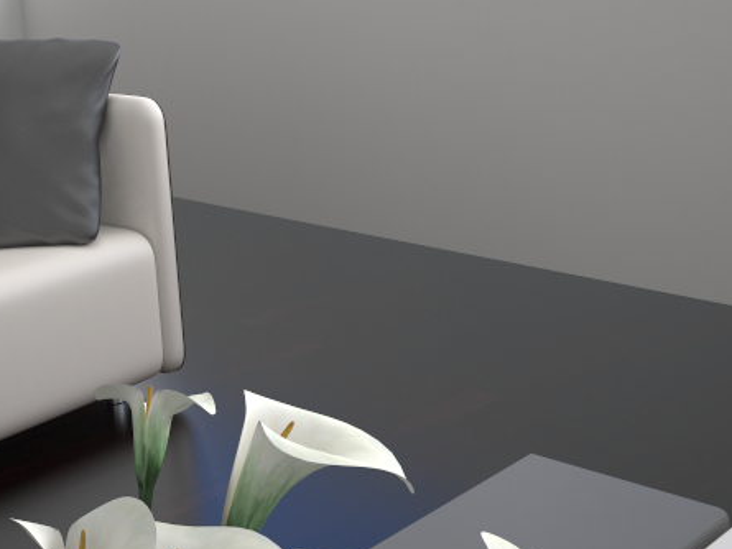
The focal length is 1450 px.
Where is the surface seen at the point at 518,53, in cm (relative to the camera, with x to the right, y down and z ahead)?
(41, -58, 384)

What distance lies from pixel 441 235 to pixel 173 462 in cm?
149

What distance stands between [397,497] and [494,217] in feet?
4.81

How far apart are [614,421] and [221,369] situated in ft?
3.04

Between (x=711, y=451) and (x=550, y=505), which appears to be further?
(x=711, y=451)

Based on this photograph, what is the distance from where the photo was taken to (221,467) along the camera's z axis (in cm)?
290

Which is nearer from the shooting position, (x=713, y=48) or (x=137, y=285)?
(x=137, y=285)

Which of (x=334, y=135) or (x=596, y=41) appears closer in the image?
(x=596, y=41)

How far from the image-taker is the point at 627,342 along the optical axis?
11.2ft

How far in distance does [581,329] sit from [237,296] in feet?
3.11

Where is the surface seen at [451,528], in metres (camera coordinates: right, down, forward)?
(0.10, 0.31, 1.90)

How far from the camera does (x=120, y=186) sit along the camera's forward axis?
3.17 meters

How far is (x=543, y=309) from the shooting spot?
12.0 feet

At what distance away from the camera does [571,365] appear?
3292 millimetres

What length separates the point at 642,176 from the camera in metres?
3.68

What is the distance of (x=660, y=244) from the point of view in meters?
3.70

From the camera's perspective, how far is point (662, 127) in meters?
3.59

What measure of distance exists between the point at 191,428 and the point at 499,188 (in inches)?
50.8

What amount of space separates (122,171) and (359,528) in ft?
3.21

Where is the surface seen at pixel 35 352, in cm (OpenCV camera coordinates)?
(-65, 15, 294)

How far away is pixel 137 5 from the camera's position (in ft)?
16.3

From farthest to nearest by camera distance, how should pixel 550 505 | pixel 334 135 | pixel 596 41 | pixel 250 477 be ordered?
pixel 334 135 → pixel 596 41 → pixel 550 505 → pixel 250 477

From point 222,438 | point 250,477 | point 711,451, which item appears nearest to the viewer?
point 250,477
